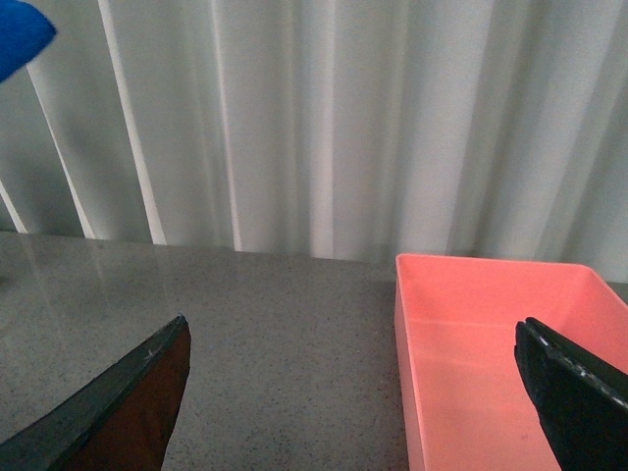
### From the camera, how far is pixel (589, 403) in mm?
75 mm.

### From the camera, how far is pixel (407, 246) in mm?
681 mm.

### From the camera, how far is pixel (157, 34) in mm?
562 mm.

